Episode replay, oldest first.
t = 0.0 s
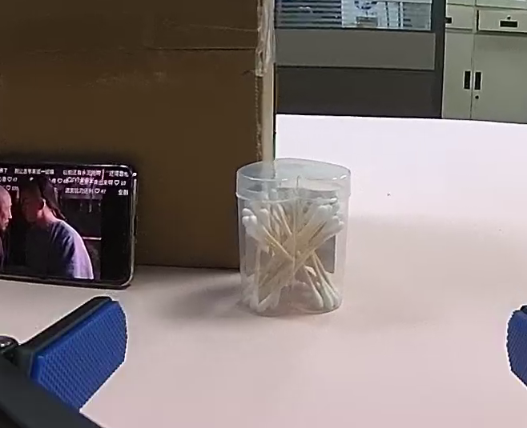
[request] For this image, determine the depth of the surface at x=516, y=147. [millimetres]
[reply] about 802 mm
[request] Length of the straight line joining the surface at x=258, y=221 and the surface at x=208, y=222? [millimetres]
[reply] about 66 mm
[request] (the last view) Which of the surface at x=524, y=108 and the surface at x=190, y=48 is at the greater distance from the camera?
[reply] the surface at x=524, y=108
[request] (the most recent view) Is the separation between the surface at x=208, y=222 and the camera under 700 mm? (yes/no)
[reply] yes
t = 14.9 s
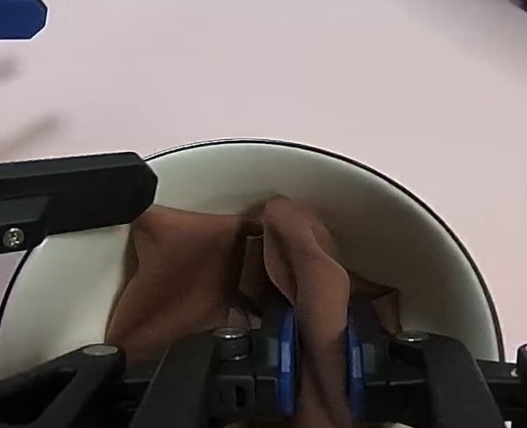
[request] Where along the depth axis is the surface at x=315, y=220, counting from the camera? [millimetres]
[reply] about 146 mm
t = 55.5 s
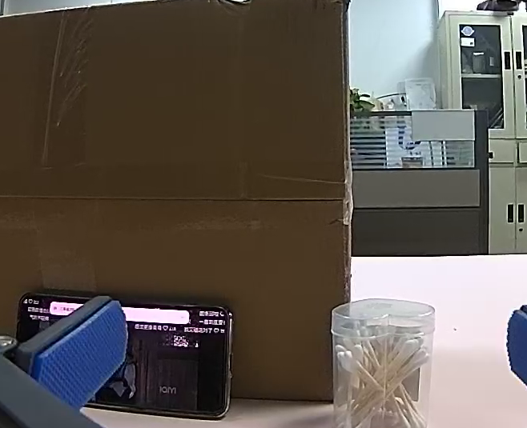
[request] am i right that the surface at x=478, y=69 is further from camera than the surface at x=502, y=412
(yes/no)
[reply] yes
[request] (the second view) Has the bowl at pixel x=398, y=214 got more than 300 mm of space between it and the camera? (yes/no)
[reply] no
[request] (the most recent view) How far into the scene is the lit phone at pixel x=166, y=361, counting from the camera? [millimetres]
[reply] about 421 mm
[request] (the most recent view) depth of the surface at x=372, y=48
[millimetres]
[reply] about 4229 mm
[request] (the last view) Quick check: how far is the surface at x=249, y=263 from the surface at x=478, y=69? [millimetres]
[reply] about 3793 mm
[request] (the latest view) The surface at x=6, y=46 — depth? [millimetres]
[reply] about 452 mm
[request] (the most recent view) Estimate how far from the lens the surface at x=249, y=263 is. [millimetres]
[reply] about 429 mm
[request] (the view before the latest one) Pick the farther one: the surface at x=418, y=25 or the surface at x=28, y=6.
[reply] the surface at x=418, y=25
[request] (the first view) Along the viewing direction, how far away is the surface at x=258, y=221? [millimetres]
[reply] about 338 mm
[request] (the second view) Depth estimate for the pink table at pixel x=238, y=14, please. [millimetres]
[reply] about 281 mm
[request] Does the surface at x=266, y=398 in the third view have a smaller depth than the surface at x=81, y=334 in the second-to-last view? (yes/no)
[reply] no
